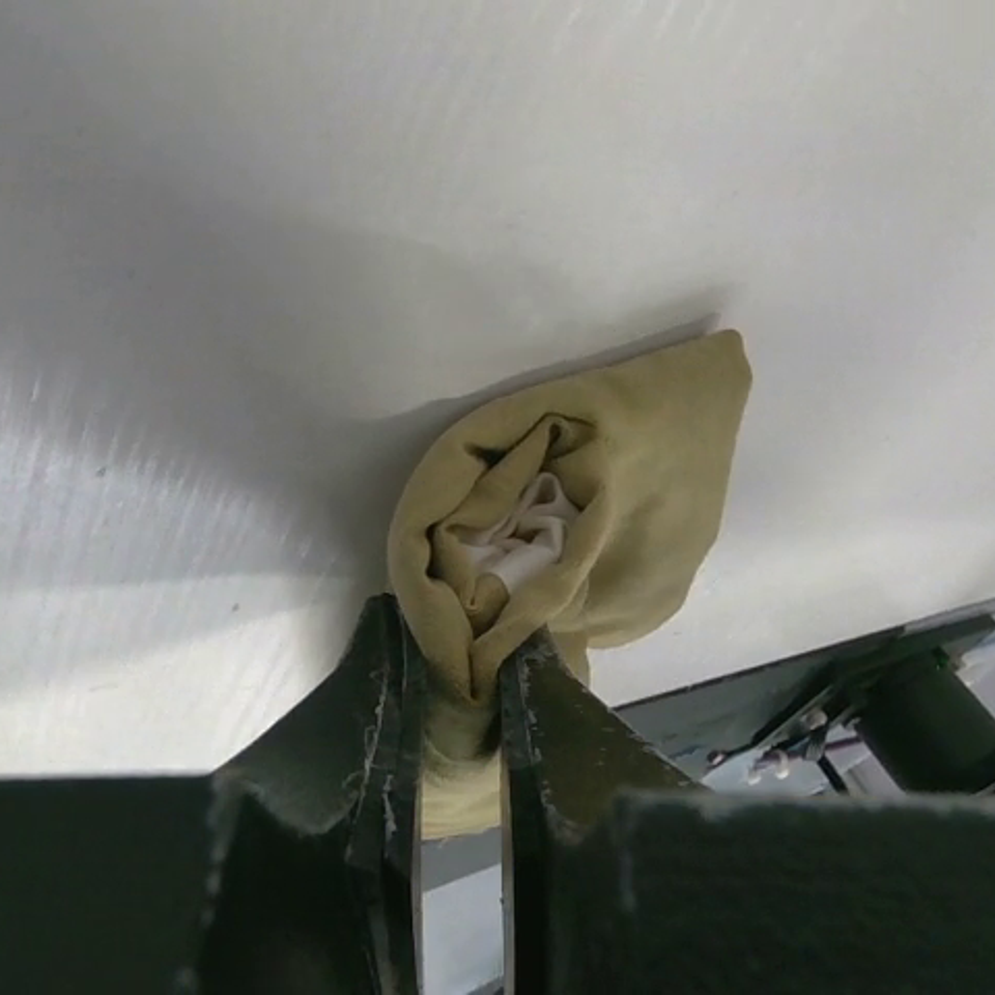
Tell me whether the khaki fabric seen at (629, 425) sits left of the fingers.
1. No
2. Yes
1
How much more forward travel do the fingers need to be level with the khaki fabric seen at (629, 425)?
15 mm.
